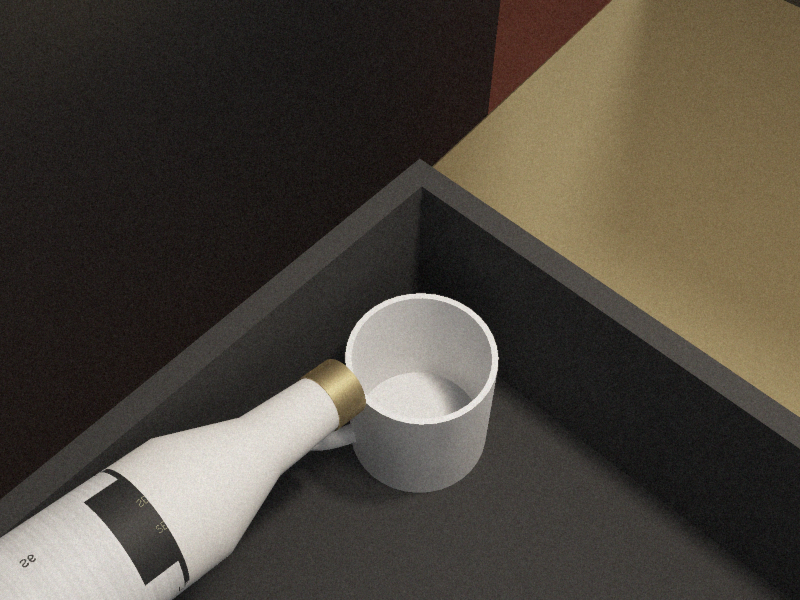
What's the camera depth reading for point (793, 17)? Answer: 76.5 cm
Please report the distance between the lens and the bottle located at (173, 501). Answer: 39.4 cm
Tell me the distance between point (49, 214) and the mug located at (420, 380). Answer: 27.1 cm
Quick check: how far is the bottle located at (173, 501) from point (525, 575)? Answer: 20.4 cm
